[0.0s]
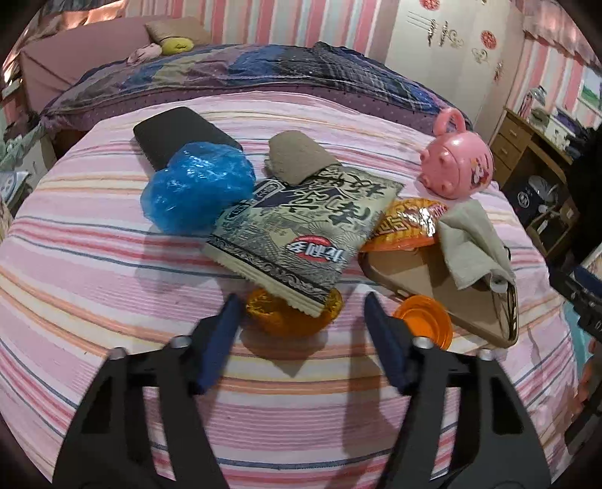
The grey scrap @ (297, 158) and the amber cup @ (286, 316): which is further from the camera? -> The grey scrap.
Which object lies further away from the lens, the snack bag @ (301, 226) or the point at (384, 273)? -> The point at (384, 273).
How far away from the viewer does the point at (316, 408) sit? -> 89 mm.
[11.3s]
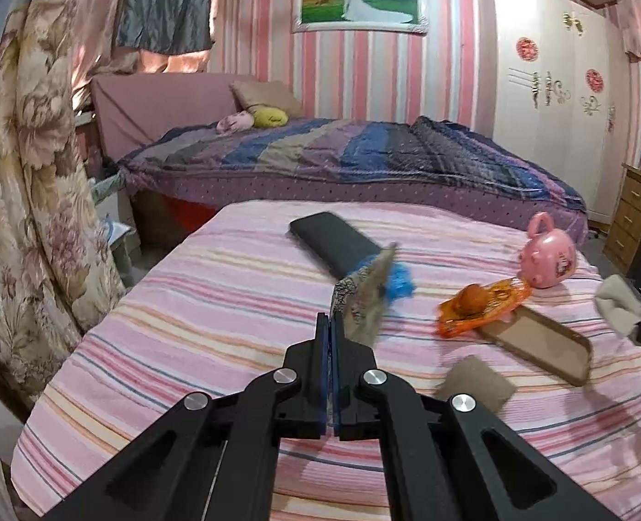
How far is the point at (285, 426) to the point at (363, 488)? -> 129 mm.
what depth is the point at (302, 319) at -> 281 mm.
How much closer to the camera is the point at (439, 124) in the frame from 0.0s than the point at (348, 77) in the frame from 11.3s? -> 2142 mm.
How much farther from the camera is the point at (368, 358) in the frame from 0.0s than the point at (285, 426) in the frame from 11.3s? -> 41 mm.
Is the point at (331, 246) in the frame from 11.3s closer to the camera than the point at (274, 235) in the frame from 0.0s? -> No.
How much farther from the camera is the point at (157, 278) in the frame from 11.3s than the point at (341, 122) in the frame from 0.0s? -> 57 mm.
